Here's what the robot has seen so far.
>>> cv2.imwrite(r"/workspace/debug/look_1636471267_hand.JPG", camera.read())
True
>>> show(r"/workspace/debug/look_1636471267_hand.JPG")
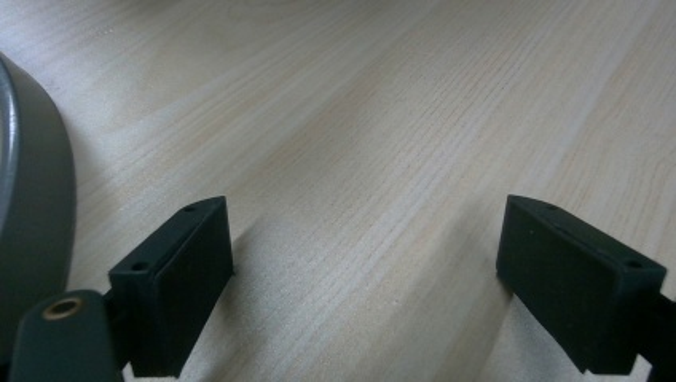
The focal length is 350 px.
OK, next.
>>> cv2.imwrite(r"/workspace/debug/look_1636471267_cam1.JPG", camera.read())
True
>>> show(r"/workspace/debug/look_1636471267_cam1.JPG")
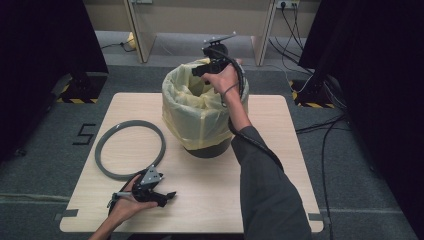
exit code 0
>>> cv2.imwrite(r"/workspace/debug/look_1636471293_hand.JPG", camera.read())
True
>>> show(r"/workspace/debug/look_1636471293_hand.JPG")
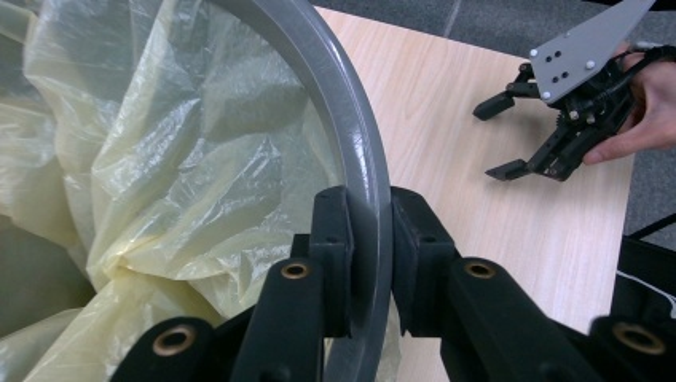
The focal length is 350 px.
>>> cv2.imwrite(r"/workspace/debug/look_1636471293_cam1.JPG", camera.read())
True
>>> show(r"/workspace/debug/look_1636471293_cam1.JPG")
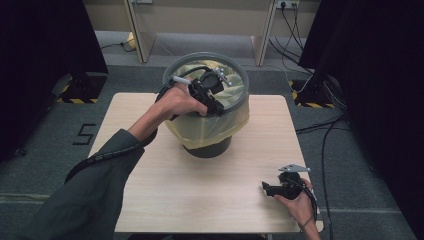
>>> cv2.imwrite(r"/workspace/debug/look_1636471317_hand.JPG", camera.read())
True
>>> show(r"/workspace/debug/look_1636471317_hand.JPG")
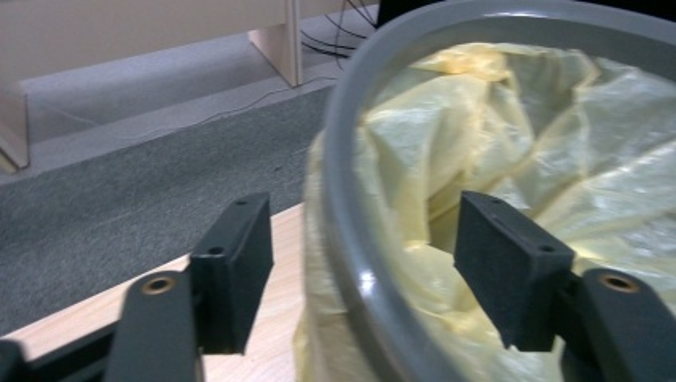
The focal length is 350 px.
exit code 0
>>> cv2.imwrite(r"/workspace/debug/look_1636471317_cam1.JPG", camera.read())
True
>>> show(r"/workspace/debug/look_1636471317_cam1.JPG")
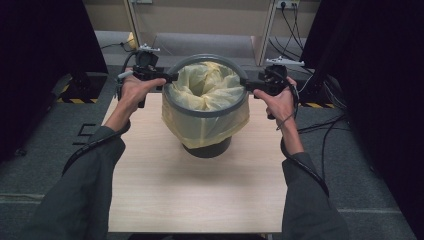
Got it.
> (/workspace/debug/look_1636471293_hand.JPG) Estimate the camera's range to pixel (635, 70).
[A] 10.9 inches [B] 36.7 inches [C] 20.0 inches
[A]
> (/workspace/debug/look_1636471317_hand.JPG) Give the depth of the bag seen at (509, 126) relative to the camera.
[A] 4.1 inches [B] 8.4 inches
[B]
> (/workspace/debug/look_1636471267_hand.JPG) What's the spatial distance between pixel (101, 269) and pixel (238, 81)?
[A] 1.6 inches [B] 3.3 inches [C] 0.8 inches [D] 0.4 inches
[B]
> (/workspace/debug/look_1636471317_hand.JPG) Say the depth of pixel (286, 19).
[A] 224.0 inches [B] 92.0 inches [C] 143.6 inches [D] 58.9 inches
[D]
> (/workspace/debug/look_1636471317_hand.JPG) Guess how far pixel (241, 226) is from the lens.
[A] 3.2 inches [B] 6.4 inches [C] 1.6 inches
[A]
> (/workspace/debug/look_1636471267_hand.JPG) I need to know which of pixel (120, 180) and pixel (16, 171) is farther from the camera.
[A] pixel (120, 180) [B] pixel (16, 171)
[A]
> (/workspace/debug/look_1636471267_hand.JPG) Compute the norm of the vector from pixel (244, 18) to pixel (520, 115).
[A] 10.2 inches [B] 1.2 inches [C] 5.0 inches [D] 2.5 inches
[C]
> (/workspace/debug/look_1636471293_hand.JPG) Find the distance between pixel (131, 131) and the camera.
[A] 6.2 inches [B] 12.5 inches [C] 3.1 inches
[A]
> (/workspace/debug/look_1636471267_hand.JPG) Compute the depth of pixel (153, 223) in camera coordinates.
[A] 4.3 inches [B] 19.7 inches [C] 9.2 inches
[A]
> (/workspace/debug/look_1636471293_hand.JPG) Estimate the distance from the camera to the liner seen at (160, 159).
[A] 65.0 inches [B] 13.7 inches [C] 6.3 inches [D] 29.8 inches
[C]
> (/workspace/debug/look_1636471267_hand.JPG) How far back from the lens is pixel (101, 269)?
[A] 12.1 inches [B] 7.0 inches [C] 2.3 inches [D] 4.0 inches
[D]
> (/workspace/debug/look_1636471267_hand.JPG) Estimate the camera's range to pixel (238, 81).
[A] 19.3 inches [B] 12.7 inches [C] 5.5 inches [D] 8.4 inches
[C]
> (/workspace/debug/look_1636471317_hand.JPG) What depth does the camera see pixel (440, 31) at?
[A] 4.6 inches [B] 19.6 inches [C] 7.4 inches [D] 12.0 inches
[C]
